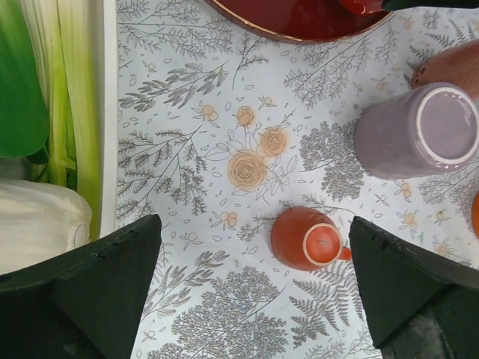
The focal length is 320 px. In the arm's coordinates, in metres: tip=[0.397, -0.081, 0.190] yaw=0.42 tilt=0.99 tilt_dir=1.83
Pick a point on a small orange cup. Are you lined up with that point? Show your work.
Small orange cup: at (308, 238)
Going straight down, the gripper lands at: (214, 219)
Offset right in the picture ≈ 0.077 m
Offset up in the picture ≈ -0.017 m
Picture right, in the arm's axes = (cos(yaw), sin(yaw)) = (cos(0.42), sin(0.42)) = (0.913, 0.408)
Picture up, in the arm's axes = (-sin(yaw), cos(yaw)) = (-0.408, 0.913)
Move = offset right × picture right + offset up × picture up = 0.077 × (0.913, 0.408) + (-0.017) × (-0.408, 0.913) = (0.077, 0.016) m
Goal = tip + move = (0.397, -0.081) + (0.077, 0.016) = (0.474, -0.065) m
Distance to move = √(0.077² + 0.016²) = 0.079 m
Lined up (within 0.02 m)? 0.079 ≥ 0.02, so no
